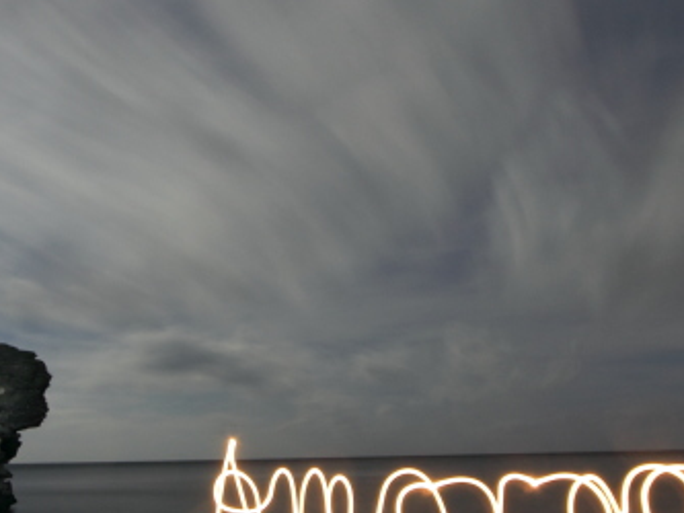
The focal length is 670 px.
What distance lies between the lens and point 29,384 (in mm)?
34348

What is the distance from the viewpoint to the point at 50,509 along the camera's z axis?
5032 centimetres

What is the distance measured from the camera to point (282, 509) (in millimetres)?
46108

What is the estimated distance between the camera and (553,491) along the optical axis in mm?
67509

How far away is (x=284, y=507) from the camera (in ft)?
156
